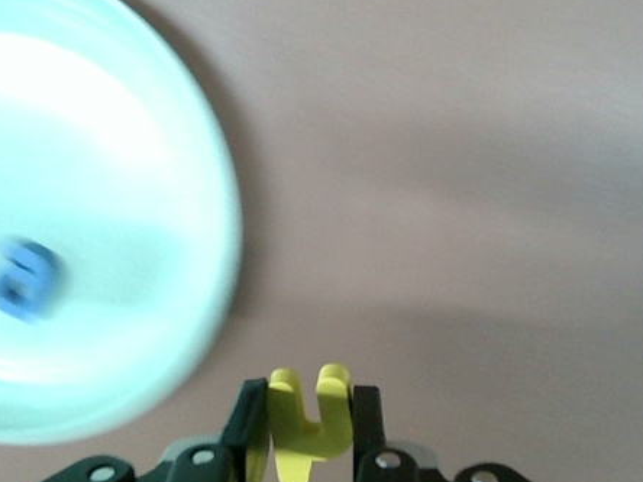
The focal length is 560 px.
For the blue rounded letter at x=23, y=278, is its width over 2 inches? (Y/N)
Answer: N.
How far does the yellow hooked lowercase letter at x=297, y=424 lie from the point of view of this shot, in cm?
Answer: Depth: 14.9 centimeters.
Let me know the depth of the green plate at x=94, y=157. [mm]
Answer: It's 233 millimeters away.
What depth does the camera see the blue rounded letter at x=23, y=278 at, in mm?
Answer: That's 241 millimeters.
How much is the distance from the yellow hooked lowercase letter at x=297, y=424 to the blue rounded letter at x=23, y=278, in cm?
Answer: I'd say 15.8 centimeters.
